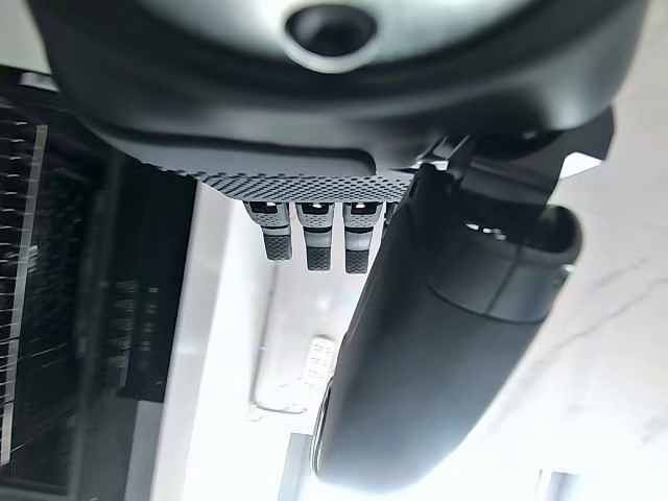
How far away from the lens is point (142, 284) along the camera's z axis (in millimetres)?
402

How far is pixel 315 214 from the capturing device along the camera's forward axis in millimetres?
158

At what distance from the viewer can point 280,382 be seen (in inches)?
35.13

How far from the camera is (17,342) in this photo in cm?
39.5

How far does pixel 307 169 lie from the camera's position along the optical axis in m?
0.069

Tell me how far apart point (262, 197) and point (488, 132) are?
0.082 metres

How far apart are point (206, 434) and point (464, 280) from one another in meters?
0.448

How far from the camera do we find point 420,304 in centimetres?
6.0

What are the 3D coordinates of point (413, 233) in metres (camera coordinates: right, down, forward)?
(0.013, -0.006, 0.062)

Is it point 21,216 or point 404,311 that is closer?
point 404,311

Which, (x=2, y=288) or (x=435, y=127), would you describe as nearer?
(x=435, y=127)

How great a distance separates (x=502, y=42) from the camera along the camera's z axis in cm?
4.2

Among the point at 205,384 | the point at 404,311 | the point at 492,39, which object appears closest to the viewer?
the point at 492,39

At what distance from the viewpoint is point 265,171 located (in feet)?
0.236

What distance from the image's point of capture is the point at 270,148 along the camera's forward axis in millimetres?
62

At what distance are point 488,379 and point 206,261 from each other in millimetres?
359

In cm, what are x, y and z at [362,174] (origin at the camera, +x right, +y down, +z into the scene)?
(0.3, -2.0, 6.9)

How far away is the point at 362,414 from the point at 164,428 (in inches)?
16.12

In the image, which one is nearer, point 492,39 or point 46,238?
point 492,39

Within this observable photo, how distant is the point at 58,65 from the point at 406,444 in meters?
0.101

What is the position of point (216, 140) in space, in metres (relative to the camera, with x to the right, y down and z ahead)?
(-0.025, -0.023, 0.060)

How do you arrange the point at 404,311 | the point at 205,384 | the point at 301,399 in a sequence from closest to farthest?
the point at 404,311 → the point at 205,384 → the point at 301,399
